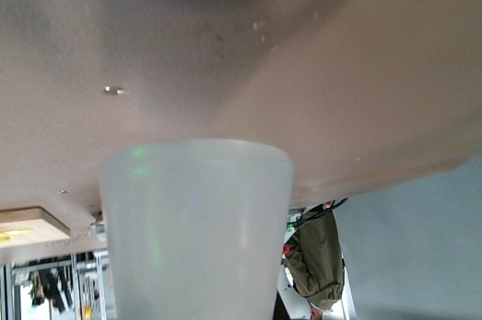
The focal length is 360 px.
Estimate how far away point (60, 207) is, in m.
0.512
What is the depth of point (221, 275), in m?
0.103
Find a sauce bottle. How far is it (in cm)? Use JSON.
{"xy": [192, 251], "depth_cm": 10.2}
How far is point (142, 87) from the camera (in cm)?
19.8
